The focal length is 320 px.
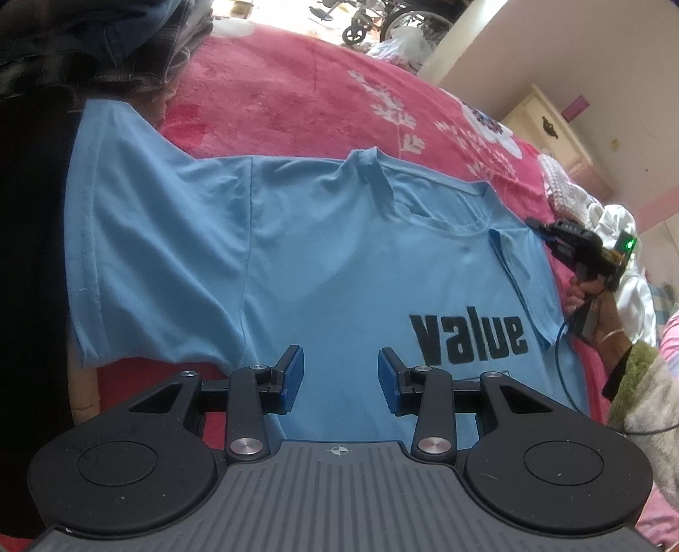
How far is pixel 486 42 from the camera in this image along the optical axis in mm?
1111

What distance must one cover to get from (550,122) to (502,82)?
360 millimetres

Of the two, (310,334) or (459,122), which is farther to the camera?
(459,122)

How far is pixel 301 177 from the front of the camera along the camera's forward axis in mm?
287

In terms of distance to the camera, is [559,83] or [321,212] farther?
[559,83]

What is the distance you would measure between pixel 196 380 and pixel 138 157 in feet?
0.508

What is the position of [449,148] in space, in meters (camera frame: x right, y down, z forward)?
(0.165, -0.200, 0.438)

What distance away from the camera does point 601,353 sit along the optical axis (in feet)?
1.112

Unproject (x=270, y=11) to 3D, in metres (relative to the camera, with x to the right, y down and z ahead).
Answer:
(-0.475, -1.801, 1.530)

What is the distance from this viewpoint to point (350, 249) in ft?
0.889

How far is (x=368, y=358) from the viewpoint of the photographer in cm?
23.3

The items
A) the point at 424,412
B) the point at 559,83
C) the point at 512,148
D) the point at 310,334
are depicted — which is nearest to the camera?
the point at 424,412

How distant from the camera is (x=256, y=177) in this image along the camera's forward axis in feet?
0.853

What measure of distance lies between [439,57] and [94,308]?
1873 mm

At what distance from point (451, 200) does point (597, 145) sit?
5.226 ft

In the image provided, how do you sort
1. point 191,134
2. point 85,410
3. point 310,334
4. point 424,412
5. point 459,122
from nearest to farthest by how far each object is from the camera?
point 424,412 < point 85,410 < point 310,334 < point 191,134 < point 459,122

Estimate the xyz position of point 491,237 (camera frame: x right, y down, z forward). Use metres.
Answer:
(0.194, -0.055, 0.379)

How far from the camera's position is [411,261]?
11.70 inches

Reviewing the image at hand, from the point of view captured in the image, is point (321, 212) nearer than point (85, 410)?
No

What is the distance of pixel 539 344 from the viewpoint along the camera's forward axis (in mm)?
335

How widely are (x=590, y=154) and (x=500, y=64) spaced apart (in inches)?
24.87

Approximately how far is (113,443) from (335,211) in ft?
0.842

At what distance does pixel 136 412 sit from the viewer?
0.069 m
